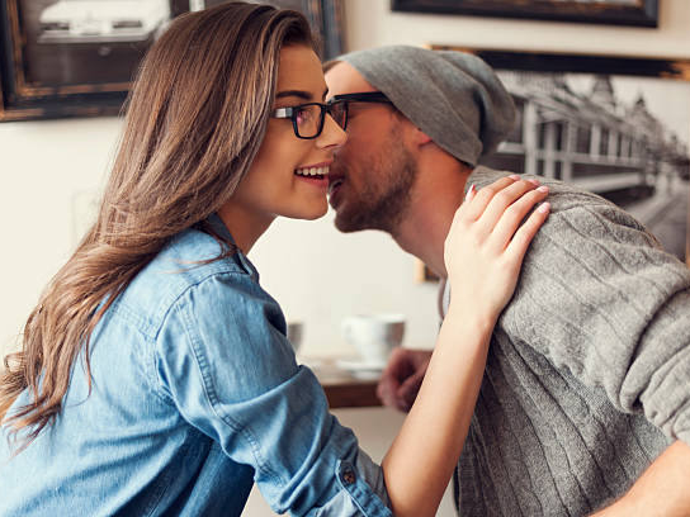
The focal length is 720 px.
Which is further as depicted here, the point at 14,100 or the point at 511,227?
the point at 14,100

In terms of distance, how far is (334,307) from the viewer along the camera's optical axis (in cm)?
187

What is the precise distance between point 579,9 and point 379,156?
3.08 ft

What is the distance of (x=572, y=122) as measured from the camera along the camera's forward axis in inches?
76.4

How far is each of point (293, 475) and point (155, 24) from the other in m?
1.28

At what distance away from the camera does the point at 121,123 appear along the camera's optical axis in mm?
1763

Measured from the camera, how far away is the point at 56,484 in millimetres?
885

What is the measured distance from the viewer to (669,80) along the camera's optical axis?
196cm

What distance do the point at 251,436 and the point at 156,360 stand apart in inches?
5.6

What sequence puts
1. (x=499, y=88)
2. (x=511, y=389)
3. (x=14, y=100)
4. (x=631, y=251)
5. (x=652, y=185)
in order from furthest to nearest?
(x=652, y=185) > (x=14, y=100) > (x=499, y=88) > (x=511, y=389) > (x=631, y=251)

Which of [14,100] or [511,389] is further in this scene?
[14,100]

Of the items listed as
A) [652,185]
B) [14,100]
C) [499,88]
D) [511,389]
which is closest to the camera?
[511,389]

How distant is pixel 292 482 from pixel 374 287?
110 cm

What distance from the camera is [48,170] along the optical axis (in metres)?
1.75

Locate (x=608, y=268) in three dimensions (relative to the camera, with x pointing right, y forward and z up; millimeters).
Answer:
(292, 796, -11)

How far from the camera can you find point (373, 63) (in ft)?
4.21

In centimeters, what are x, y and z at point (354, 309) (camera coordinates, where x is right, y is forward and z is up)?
(3, 188, -13)

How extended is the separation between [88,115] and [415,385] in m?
1.00

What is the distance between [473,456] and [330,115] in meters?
0.56

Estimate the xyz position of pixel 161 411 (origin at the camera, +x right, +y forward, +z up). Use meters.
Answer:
(-0.22, 0.87, -0.18)

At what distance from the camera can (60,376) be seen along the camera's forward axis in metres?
0.91

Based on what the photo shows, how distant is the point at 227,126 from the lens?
931 mm

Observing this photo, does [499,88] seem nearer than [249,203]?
No
